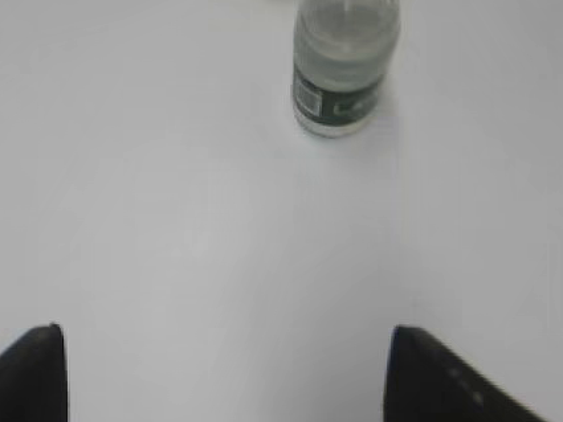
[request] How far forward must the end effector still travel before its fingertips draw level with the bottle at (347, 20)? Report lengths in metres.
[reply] approximately 0.248 metres
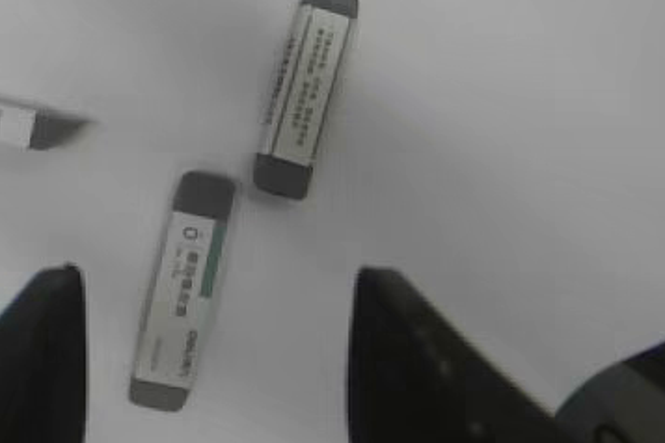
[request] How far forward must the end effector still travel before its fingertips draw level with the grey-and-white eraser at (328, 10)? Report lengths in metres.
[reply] approximately 0.155 metres
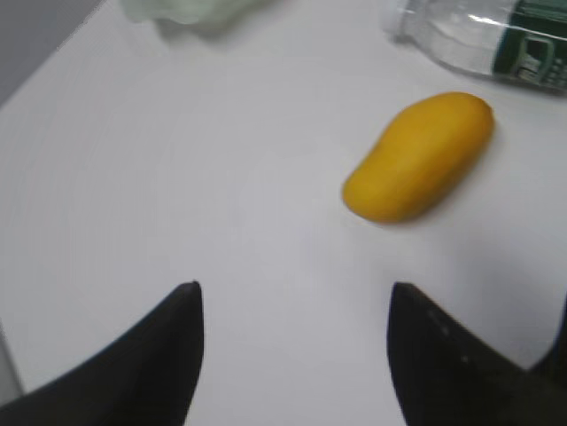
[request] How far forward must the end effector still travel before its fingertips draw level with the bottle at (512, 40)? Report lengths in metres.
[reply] approximately 0.188 metres
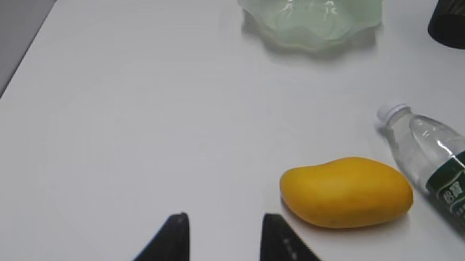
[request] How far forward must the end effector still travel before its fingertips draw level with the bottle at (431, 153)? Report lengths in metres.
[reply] approximately 0.245 metres
